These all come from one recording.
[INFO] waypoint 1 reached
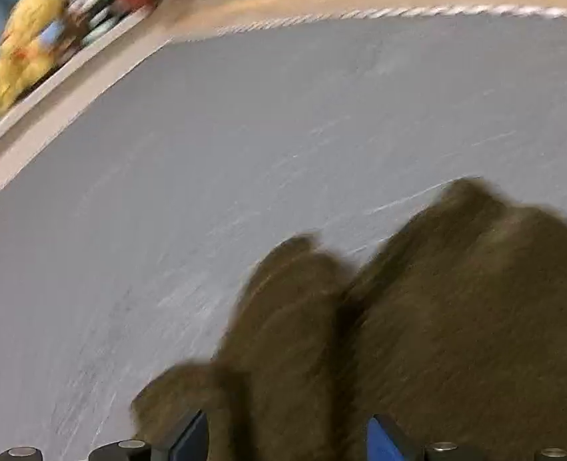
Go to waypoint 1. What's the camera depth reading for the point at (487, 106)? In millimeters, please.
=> 317
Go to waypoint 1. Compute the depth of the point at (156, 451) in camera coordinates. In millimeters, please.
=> 96
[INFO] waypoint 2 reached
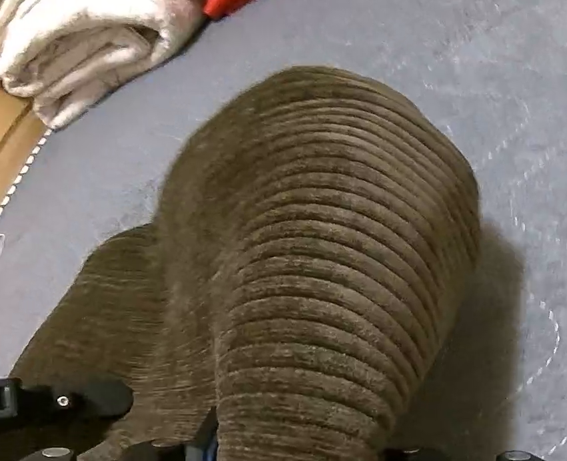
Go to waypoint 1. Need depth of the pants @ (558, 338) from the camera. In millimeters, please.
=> 167
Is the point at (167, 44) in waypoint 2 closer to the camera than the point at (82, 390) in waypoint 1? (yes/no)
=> No.
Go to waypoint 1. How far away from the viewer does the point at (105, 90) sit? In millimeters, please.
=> 1402
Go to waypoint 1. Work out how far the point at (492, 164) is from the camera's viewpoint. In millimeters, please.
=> 271
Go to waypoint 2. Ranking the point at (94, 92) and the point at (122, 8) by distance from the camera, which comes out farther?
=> point at (94, 92)
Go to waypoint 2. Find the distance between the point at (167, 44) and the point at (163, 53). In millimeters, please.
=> 23
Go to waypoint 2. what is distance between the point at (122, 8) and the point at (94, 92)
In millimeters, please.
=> 251
